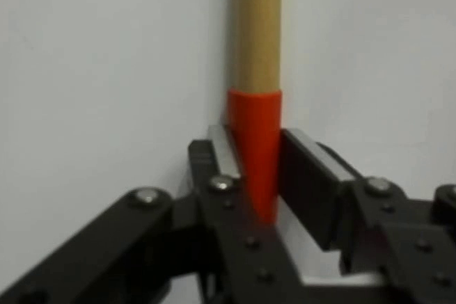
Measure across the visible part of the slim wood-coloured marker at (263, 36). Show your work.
True size ≈ 1.4 cm
Endpoints: (235, 36), (280, 37)
Size in the image = √((280 − 235)² + (37 − 36)²) = 45 px
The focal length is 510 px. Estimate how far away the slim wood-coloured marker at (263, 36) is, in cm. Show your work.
Distance from the camera = focal length × true size ÷ size in the image = 510 × 1.4 ÷ 45 = 15.9 cm
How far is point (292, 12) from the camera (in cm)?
17.2
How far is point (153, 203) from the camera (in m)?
0.12
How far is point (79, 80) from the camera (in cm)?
19.0
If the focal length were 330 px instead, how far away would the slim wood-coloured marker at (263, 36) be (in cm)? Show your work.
Distance from the camera = focal length × true size ÷ size in the image = 330 × 1.4 ÷ 45 = 10.3 cm
